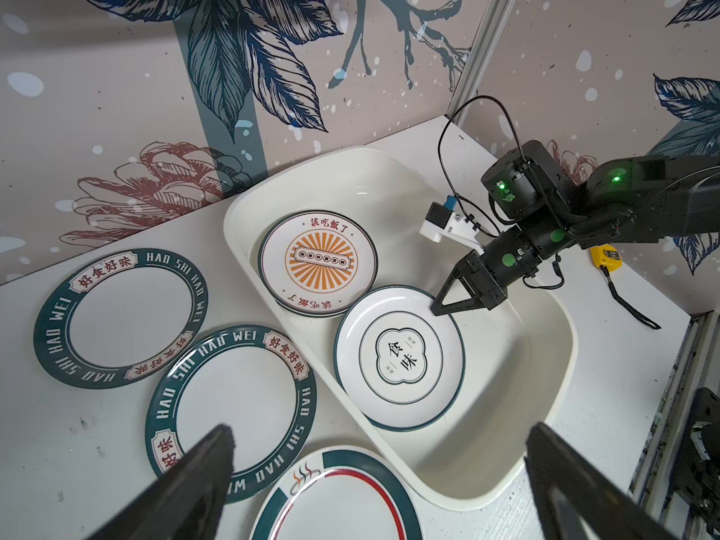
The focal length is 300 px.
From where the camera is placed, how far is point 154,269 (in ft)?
1.474

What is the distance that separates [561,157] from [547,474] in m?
0.797

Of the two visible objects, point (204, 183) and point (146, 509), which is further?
point (204, 183)

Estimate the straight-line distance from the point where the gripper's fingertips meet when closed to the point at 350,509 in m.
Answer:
0.311

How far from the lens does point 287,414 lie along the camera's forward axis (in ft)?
1.247

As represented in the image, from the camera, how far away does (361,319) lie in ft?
1.470

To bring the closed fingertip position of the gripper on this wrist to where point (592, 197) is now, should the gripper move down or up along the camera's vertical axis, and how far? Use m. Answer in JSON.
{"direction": "up", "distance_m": 0.119}

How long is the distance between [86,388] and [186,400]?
0.102m

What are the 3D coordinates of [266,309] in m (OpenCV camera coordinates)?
(-0.133, 0.053, 0.447)

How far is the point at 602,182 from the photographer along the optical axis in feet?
0.976

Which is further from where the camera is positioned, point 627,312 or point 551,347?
point 627,312

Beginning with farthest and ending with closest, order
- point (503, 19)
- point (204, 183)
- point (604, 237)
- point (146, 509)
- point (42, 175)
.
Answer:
point (503, 19) → point (204, 183) → point (42, 175) → point (604, 237) → point (146, 509)

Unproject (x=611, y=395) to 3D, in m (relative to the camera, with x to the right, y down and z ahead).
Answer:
(0.398, 0.185, 0.457)

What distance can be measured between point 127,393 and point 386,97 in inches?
25.86

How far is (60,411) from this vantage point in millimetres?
355

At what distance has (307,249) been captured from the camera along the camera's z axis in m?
0.491

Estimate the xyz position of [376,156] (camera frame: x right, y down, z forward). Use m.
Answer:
(0.031, -0.191, 0.541)

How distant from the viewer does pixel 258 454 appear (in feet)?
1.167

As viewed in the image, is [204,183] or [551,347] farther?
[204,183]

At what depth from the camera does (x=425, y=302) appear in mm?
468

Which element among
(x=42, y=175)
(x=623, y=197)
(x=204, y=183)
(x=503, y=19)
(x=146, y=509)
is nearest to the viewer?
(x=146, y=509)

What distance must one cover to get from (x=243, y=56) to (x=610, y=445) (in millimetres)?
738

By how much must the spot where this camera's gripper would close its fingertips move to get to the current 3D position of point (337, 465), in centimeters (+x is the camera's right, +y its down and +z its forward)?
(-3.0, 15.9, 25.6)

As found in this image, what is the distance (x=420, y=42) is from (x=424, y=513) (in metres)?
0.751

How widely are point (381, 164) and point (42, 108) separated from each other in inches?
16.96

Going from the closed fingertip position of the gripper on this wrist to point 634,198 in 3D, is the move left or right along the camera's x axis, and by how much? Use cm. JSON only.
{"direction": "right", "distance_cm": 25.4}

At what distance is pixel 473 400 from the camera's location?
0.421 meters
